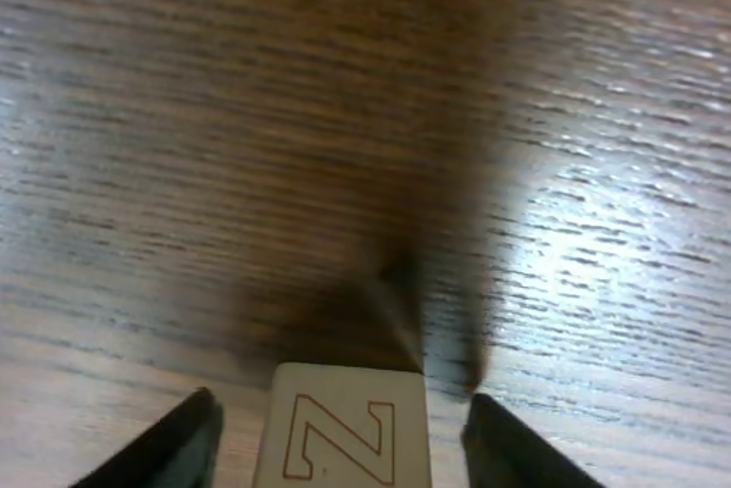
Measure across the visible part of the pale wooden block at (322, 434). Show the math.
Physical size ≈ 2.8 cm
Opposite edges: (262, 434), (426, 434)
Apparent size = 426 - 262 = 164 px
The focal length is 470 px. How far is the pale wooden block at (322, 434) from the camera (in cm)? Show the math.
Depth = focal length × physical size / apparent size = 470 × 2.8 / 164 = 8.0 cm
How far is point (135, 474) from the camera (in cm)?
6.1
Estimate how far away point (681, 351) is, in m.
0.083
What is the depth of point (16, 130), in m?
0.063
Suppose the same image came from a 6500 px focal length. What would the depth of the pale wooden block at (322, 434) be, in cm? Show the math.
Depth = focal length × physical size / apparent size = 6500 × 2.8 / 164 = 111.0 cm
